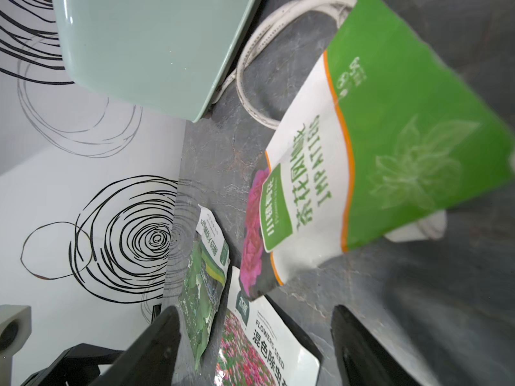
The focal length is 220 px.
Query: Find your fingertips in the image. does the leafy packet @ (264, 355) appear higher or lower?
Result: In the image, the leafy packet @ (264, 355) appears lower than the fingertips.
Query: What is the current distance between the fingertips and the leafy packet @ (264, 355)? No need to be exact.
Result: 10 cm from the fingertips.
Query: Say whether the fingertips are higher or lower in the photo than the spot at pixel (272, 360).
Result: The fingertips are higher in the photo.
